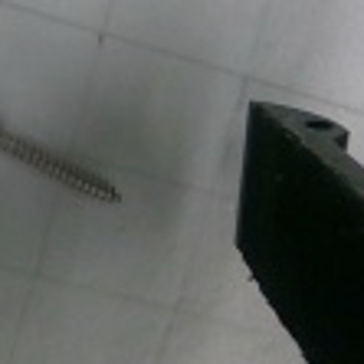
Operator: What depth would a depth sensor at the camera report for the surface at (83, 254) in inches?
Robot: That's 4.4 in.
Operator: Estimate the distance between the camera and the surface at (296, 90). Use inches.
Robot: I'd estimate 4.8 in.
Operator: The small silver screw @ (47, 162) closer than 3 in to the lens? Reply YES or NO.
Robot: NO.
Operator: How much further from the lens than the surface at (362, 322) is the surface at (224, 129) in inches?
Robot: The surface at (224, 129) sits 1.8 in further back.
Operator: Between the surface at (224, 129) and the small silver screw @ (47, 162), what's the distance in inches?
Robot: roughly 1.1 in
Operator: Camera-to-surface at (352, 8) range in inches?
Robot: About 4.8 in from the camera.
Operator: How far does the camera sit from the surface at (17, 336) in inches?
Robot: 4.4 in from the camera.
